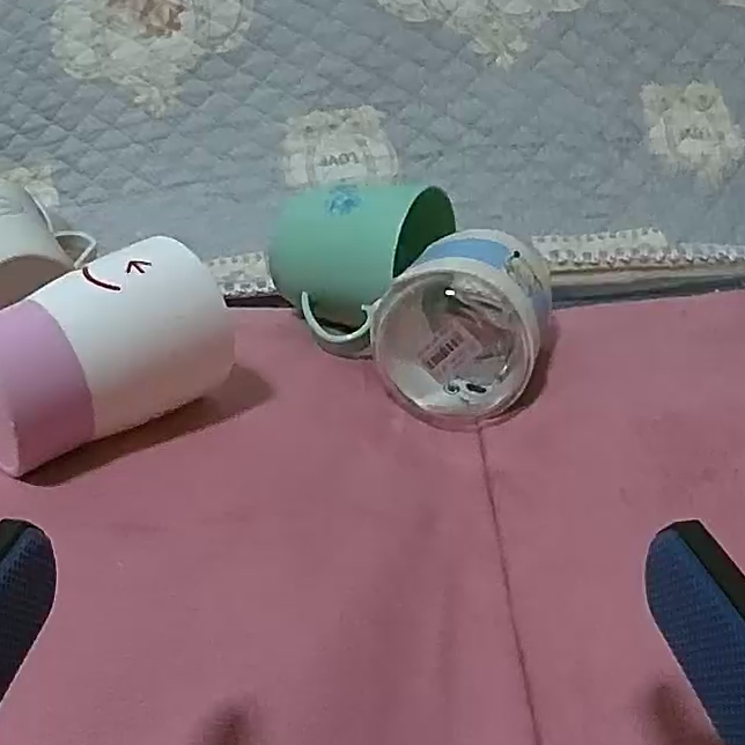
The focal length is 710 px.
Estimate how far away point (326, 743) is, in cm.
15.9
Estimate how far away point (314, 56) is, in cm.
56.2
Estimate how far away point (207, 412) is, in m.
0.323
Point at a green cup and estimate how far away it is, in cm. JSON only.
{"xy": [343, 245], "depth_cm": 39.2}
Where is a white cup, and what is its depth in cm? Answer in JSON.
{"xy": [124, 339], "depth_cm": 27.2}
